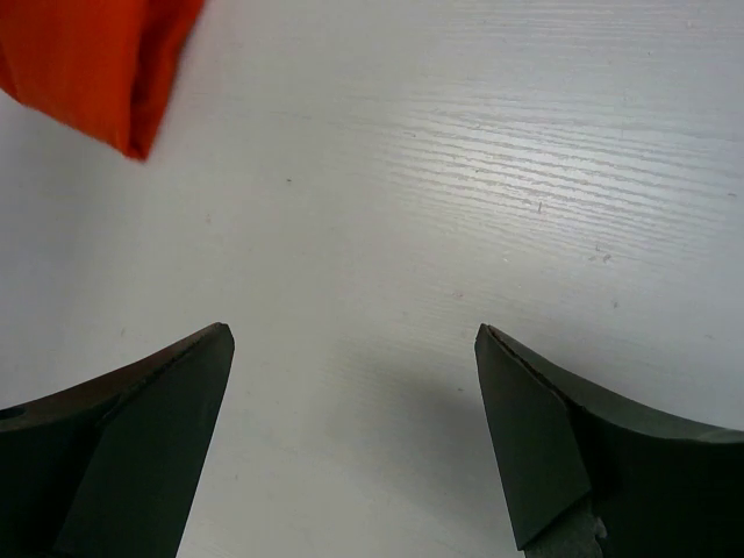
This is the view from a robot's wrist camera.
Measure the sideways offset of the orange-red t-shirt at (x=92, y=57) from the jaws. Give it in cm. 17.4 cm to the left
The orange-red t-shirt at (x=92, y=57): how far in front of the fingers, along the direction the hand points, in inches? 8.3 in
